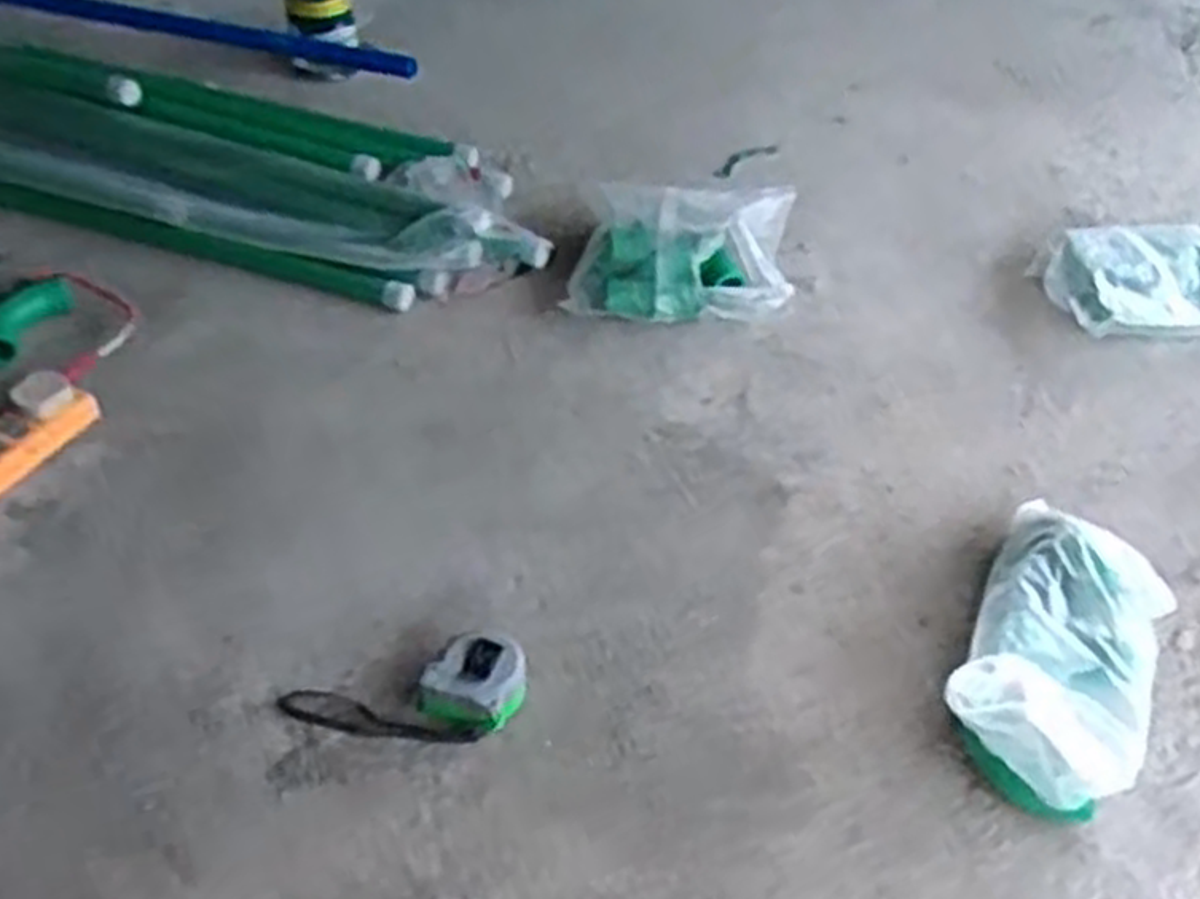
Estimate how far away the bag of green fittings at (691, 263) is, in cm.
119.5
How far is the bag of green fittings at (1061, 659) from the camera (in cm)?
85.5
